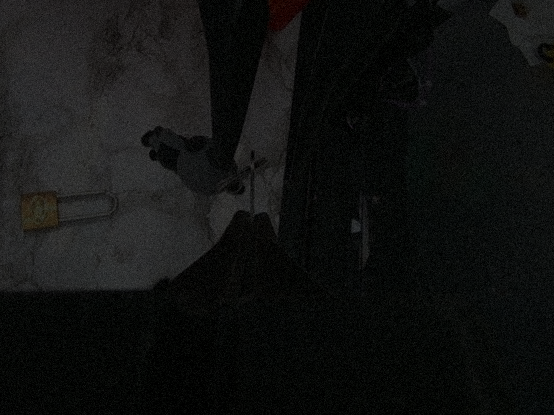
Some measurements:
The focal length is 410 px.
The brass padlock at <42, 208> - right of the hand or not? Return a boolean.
False
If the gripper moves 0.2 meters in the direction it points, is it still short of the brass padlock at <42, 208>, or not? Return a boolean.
False
